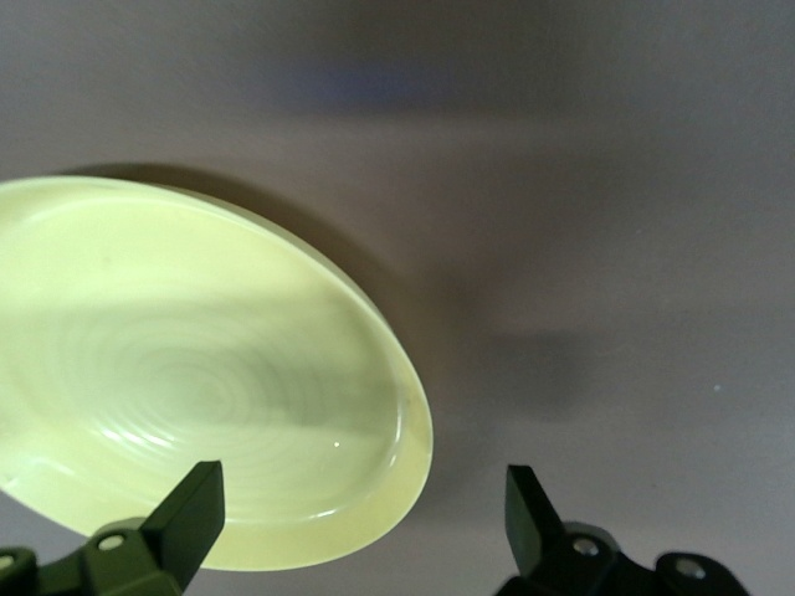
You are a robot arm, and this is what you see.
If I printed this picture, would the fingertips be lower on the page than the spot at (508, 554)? no
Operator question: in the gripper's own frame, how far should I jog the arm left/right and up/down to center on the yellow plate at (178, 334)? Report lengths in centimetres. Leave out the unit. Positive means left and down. [+6.7, -4.7]
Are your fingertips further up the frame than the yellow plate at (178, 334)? no
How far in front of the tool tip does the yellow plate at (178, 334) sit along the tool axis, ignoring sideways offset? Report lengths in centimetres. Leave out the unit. 1.0
